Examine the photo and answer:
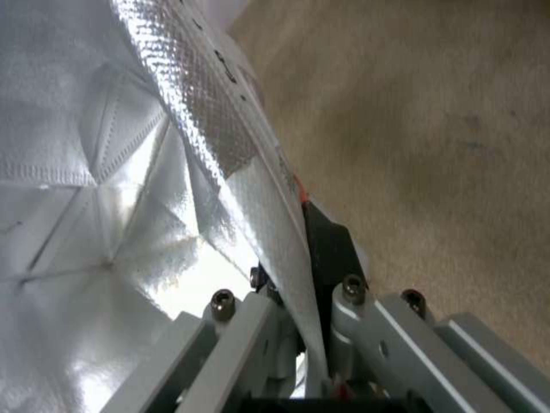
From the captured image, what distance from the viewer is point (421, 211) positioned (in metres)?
0.604

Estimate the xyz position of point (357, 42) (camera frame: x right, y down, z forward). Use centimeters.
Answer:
(27.5, -41.6, 91.6)

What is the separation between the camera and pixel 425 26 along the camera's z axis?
0.814 metres

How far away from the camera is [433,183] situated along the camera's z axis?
0.619m

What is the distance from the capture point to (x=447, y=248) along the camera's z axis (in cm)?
55.2

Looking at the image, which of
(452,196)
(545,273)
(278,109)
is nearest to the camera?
(545,273)

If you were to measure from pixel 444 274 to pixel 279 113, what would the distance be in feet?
2.042

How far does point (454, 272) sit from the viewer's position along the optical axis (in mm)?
528

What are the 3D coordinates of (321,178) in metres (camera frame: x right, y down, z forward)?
(0.125, -0.062, 0.759)

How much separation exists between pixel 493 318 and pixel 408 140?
1.148 ft

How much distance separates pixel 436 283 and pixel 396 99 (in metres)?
0.403

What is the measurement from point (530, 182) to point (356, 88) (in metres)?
0.460

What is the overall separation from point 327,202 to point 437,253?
0.870 feet

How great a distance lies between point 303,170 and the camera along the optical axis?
790mm

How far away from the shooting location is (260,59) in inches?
44.60

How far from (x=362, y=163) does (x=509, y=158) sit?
0.301m

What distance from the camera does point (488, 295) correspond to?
491mm

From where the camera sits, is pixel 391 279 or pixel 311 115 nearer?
pixel 391 279

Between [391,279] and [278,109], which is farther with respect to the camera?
[278,109]

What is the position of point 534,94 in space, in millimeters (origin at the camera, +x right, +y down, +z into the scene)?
(571, -188, 601)

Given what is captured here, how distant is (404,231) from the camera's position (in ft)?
1.977

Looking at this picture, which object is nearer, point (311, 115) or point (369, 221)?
point (369, 221)

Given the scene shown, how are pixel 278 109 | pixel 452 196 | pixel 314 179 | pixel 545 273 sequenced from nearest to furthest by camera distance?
pixel 545 273 < pixel 452 196 < pixel 314 179 < pixel 278 109
